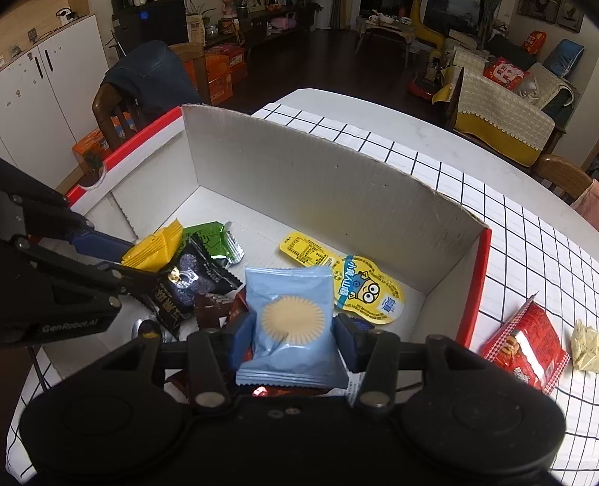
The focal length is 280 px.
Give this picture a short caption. A gripper picks a snack from a box of colourful packets.
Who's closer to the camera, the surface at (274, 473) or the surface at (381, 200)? The nearer one is the surface at (274, 473).
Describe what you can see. A black gripper is holding a pale blue snack packet over an open white box with red edges that contains other colourful packets, on a table with a black-and-white checked cover in a lived-in room.
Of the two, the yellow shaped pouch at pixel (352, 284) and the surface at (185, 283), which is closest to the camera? That's the surface at (185, 283).
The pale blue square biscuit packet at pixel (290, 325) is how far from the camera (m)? 0.139 m, roughly.
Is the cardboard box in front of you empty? No, there are several wrapped snacks inside it.
